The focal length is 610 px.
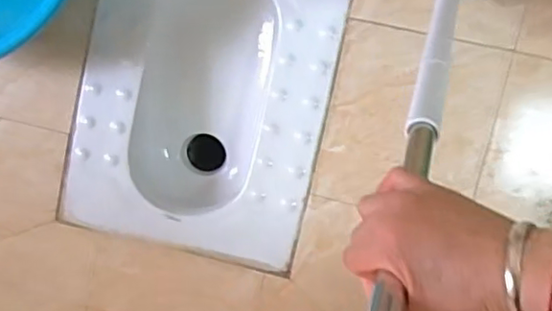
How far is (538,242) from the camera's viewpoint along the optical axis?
34.5cm

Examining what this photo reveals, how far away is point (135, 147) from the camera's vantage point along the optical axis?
1.074 m

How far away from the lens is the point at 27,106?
109.6 centimetres

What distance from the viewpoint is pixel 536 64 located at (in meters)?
0.957

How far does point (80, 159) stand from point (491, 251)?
33.97 inches

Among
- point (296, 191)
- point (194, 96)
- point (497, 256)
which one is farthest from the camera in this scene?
point (194, 96)

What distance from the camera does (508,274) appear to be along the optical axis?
0.344 meters

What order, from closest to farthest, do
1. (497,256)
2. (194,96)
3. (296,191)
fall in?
(497,256) → (296,191) → (194,96)

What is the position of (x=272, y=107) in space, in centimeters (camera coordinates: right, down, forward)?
(-0.6, -8.1, 102.9)

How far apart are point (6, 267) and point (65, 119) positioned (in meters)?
0.290

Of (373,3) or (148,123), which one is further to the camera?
(148,123)

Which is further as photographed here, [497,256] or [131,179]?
[131,179]

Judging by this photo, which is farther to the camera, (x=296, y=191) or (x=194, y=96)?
(x=194, y=96)

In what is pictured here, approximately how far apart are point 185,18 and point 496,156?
58.7 centimetres

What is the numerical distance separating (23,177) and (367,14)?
657 millimetres

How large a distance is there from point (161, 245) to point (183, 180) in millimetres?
122

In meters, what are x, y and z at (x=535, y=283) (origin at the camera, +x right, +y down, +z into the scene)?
(0.138, 0.068, 0.335)

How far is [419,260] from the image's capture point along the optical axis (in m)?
0.360

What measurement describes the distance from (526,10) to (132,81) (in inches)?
25.56

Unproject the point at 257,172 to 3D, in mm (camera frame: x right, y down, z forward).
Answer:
(-33, 28, 1049)

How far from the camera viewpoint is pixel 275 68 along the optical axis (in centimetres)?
102.2

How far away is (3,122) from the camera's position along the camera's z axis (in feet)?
3.558

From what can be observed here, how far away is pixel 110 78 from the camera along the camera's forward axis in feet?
3.418
